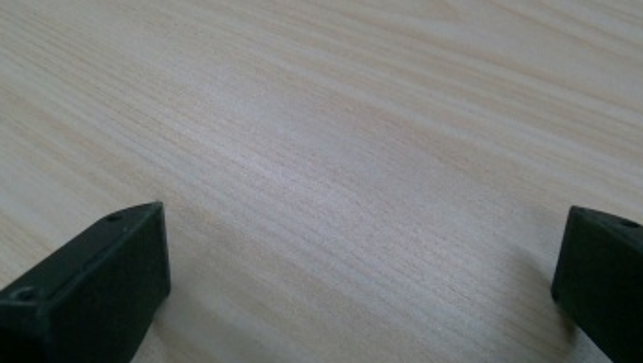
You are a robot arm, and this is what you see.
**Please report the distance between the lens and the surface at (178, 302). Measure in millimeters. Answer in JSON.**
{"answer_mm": 98}

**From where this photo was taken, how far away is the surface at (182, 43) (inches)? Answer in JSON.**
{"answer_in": 5.4}

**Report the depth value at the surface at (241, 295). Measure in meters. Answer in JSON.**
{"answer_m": 0.099}

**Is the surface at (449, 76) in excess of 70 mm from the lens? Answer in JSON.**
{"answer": true}

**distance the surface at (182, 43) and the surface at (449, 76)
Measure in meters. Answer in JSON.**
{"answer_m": 0.089}

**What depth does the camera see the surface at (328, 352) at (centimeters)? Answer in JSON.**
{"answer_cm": 9.3}

